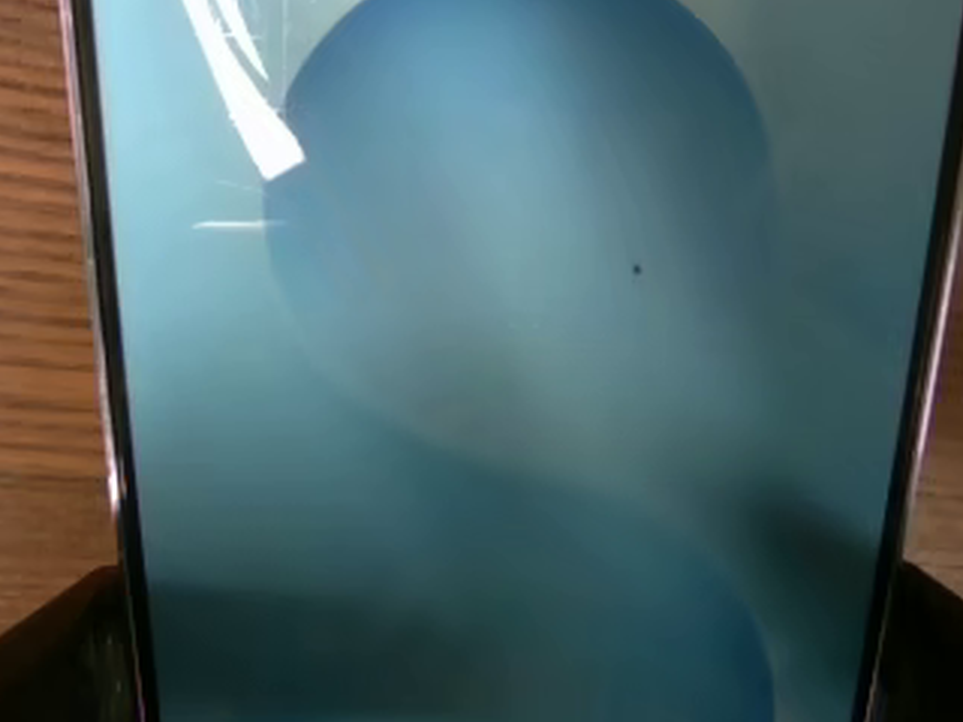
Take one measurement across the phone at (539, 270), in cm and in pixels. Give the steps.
Real span ≈ 6.8 cm
Edges: (91, 270), (946, 270)
Apparent span = 946 - 91 = 855 px
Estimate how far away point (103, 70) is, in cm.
7.1
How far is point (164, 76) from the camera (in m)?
0.07
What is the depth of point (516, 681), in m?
0.09
